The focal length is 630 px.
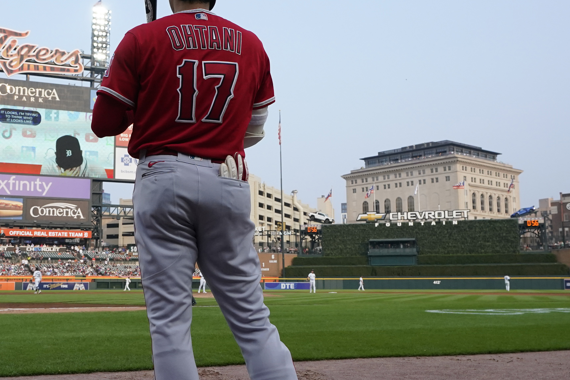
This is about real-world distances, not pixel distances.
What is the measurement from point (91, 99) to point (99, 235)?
722 inches

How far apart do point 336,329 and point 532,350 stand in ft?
12.0

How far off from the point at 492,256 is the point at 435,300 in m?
29.3

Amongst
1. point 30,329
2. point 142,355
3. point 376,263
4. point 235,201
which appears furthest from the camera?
point 376,263

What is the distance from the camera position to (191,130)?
106 inches

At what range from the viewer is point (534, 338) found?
30.9 ft

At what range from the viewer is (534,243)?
228ft

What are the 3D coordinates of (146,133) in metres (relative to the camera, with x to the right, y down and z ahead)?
(-0.62, -0.25, 2.73)

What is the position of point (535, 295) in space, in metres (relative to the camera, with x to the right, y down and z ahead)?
(11.51, 4.90, 30.76)

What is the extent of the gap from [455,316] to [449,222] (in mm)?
44350

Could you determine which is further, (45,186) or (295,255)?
(295,255)

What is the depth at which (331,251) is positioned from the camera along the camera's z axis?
5744 cm

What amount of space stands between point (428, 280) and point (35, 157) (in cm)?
3123

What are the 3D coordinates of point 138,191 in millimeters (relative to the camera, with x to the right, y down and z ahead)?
(-645, 6, 2688)

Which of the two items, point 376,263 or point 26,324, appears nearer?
point 26,324

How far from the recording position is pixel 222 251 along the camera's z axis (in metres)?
2.68

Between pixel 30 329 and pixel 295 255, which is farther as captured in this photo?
pixel 295 255

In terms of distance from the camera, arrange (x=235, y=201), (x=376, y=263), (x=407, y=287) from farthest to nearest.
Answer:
1. (x=376, y=263)
2. (x=407, y=287)
3. (x=235, y=201)

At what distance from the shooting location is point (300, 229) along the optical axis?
67.8 meters

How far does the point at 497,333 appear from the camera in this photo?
10224 mm

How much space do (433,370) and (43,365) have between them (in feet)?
12.4

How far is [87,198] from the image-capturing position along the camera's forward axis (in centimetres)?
5045

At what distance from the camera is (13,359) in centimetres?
632
